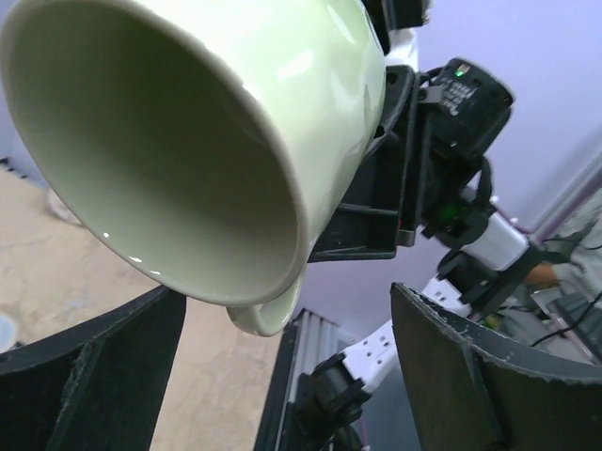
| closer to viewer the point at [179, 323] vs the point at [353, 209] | the point at [179, 323] |
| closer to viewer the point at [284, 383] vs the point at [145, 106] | the point at [145, 106] |
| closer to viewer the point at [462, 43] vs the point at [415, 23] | the point at [415, 23] |
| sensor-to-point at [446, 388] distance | 90 mm |
